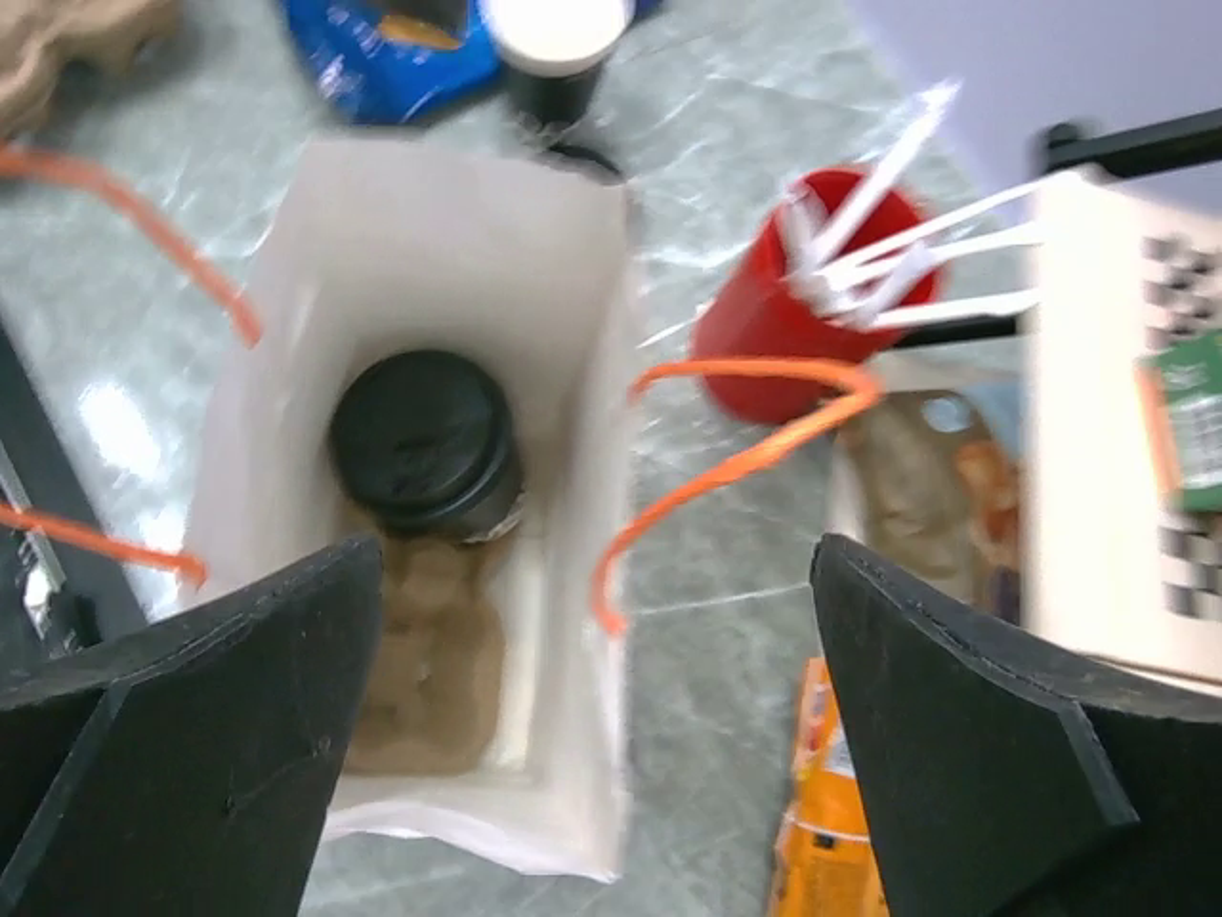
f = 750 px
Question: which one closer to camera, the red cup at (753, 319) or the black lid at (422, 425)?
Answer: the black lid

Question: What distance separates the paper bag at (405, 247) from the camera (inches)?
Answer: That's 11.3 in.

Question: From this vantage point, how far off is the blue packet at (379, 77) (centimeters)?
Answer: 53.6 cm from the camera.

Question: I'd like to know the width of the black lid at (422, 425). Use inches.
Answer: My estimate is 3.3 in.

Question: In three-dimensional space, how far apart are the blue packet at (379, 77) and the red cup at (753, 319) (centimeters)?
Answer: About 33.1 cm apart.

